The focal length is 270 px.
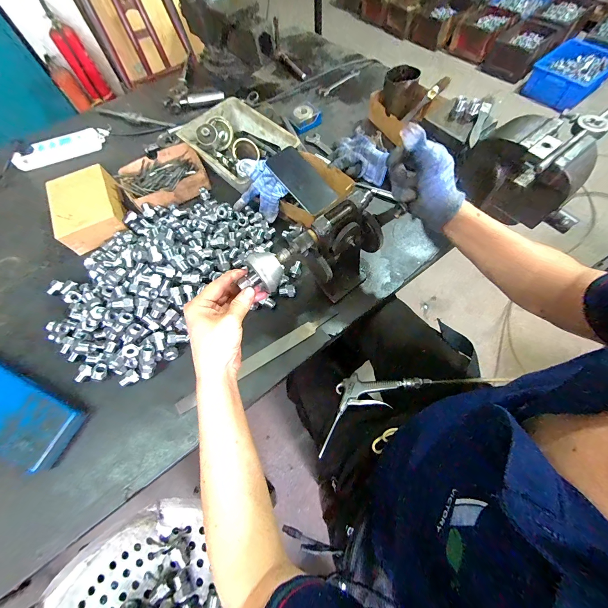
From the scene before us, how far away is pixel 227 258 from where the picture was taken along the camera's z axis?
1.570 ft

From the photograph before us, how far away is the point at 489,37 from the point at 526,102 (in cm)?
56.5

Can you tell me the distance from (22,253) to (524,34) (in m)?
2.936

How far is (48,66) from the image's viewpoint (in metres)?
1.549

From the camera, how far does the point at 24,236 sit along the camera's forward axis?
0.611m

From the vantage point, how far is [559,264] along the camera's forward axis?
1.142ft

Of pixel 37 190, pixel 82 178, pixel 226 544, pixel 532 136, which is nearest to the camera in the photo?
pixel 226 544

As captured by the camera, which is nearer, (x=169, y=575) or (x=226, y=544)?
(x=226, y=544)

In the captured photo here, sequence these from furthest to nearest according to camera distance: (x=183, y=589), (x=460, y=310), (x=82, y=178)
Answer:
1. (x=460, y=310)
2. (x=82, y=178)
3. (x=183, y=589)

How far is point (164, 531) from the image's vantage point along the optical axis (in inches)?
15.65

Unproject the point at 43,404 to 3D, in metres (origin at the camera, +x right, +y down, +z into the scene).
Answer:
(-0.405, 0.157, 0.423)

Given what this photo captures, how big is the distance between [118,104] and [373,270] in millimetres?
917

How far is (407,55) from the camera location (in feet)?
6.788

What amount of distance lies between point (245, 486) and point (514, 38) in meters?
2.884

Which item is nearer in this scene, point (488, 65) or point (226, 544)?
point (226, 544)

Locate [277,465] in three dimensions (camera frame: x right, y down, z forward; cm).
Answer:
(-8.7, 53.4, 89.7)

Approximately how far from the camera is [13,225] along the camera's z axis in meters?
0.627

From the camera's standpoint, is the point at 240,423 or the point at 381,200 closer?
the point at 240,423

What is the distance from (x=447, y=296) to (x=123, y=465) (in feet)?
3.856

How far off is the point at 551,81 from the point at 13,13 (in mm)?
3022

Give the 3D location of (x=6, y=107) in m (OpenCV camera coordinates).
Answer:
(-1.639, -1.085, 1.501)

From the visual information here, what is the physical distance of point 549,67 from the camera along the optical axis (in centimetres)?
164.2

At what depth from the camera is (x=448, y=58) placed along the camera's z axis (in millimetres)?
1933
